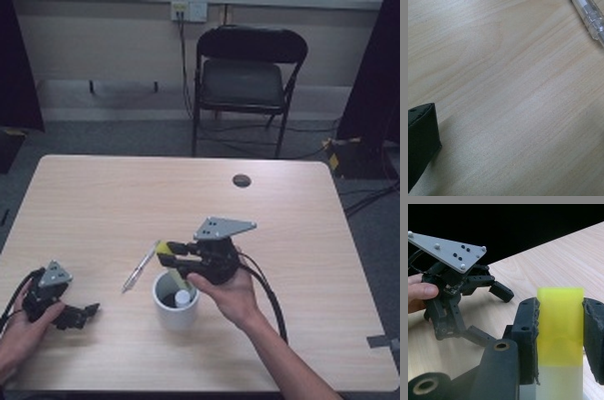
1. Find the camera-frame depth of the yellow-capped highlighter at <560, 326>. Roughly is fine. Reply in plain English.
I'd estimate 4 inches.
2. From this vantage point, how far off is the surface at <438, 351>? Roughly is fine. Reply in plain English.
I'd estimate 13 inches.
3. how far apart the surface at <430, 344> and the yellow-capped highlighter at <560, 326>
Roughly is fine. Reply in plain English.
Approximately 11 inches.
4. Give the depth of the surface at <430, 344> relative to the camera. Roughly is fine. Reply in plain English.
Roughly 13 inches.
